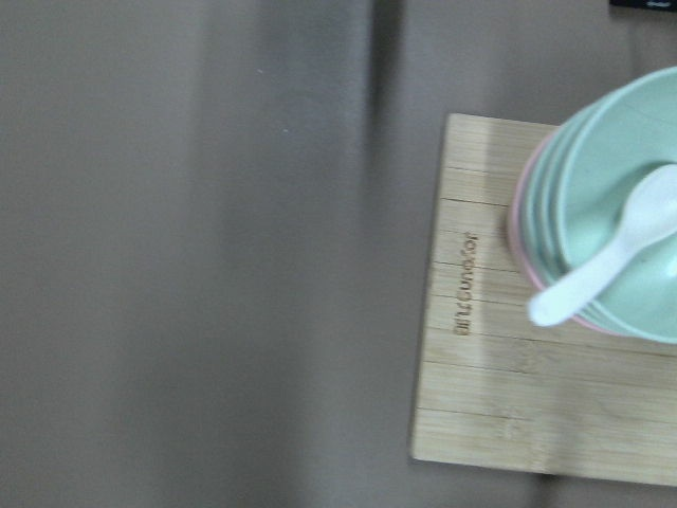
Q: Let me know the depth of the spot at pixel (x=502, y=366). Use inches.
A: Around 13.0 inches.
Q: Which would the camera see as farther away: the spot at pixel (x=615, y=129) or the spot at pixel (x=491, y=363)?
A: The spot at pixel (x=491, y=363) is the more distant one.
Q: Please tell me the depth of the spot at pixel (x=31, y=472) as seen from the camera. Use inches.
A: Its depth is about 12.8 inches.
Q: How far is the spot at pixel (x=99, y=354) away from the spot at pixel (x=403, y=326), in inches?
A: My estimate is 8.3 inches.
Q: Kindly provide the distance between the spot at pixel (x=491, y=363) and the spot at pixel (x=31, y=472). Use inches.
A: The distance is about 12.5 inches.
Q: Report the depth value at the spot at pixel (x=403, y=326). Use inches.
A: It's about 13.4 inches away.
